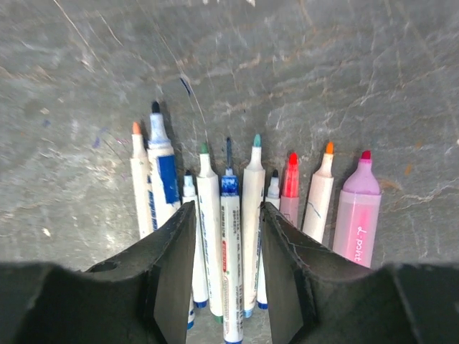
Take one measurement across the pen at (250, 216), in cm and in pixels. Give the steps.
True size ≈ 11.2 cm
Endpoints: (244, 312), (256, 134)
Size in pixels = √((256 - 244)² + (312 - 134)²) = 178 px
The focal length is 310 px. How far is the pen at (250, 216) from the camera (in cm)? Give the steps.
Distance from the camera = focal length · true size / size in pixels = 310 · 11.2 / 178 = 19.5 cm
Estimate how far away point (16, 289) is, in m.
0.032
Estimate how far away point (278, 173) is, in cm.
19.0
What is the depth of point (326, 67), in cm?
18.1
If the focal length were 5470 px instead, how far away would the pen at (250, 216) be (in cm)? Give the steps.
Distance from the camera = focal length · true size / size in pixels = 5470 · 11.2 / 178 = 344.2 cm
